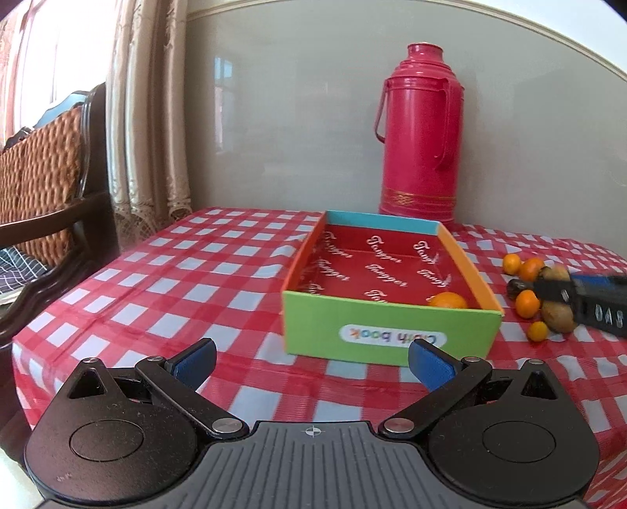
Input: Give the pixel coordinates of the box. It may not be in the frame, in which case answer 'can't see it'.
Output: <392, 327>
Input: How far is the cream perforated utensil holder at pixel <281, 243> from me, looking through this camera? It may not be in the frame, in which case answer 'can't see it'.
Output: can't see it
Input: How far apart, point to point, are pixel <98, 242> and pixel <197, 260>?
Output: 46.8 cm
